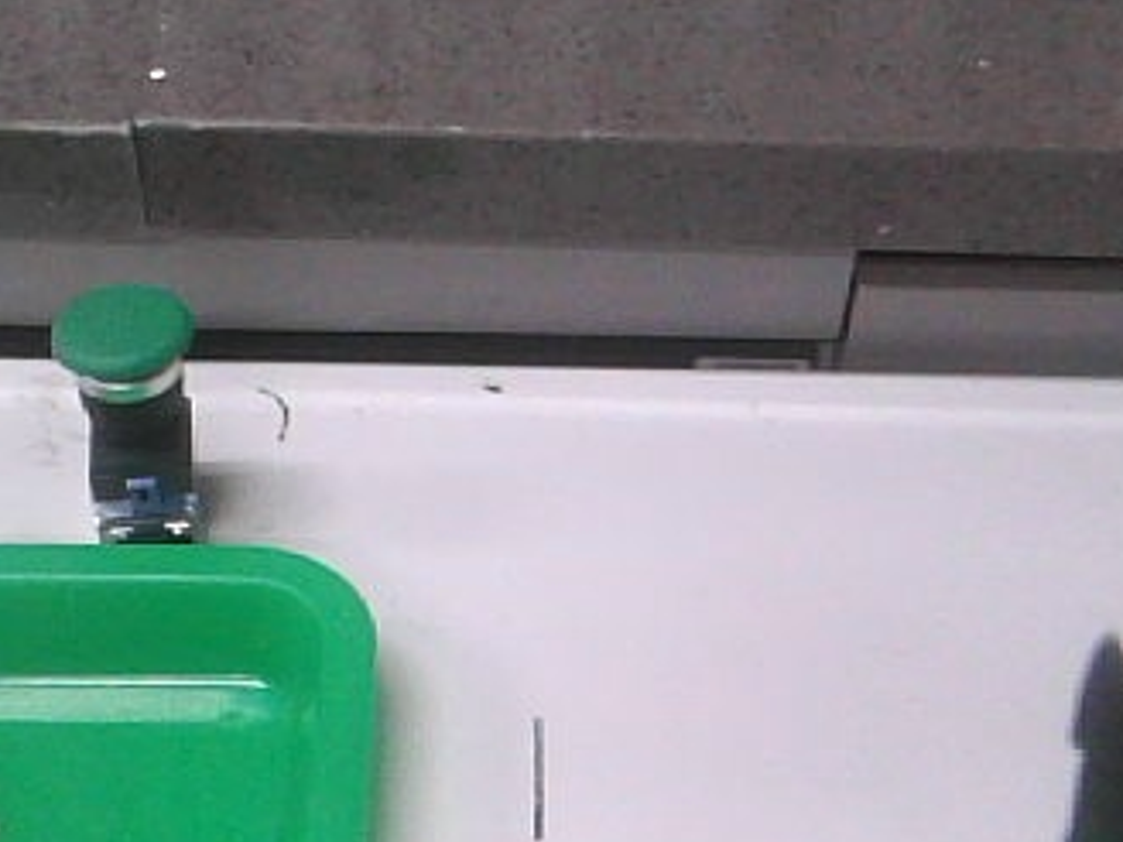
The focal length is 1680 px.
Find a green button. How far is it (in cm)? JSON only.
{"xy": [121, 333], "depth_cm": 45.6}
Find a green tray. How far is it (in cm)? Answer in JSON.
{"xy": [152, 713], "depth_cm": 45.0}
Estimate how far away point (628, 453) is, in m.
0.533
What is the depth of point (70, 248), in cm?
54.0
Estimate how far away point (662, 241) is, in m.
0.542
